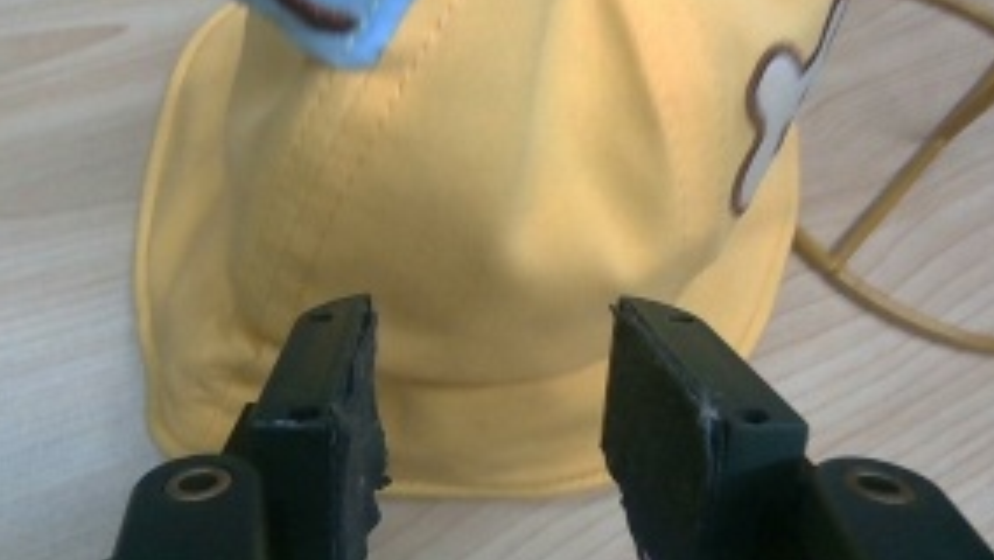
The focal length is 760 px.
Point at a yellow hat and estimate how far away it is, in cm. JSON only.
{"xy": [530, 173], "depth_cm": 12.8}
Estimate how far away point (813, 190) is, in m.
0.247
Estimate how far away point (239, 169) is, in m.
0.138
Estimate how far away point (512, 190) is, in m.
0.125
